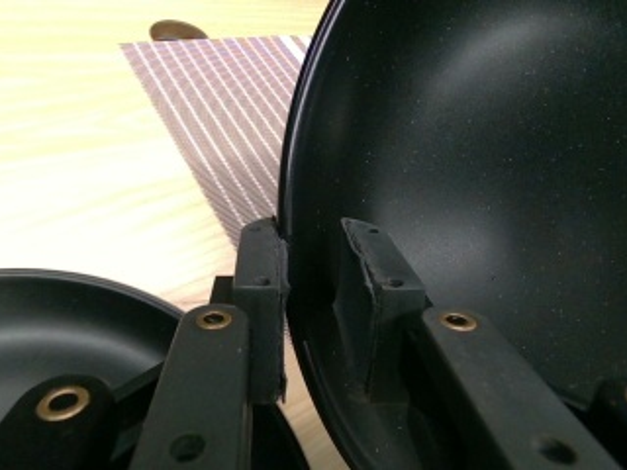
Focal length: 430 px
**Question:** Tell me the distance from the camera to pixel 177,353. Use m. Number only.
**Answer:** 0.061

**Question:** What is the depth value of pixel 437,343 in m? Number only.
**Answer:** 0.068

**Question:** Which object lies further away from the lens, pixel 308,320 or pixel 377,116?
**Answer:** pixel 377,116

**Question:** What's the camera depth reading for pixel 498,71 in m? Number only.
**Answer:** 0.151

**Question:** So is pixel 240,40 further from the camera than 0.25m, would you say? Return a boolean.
**Answer:** True

**Question:** If I'm looking through this camera, how far away is pixel 51,91 in m? Number only.
**Answer:** 0.258

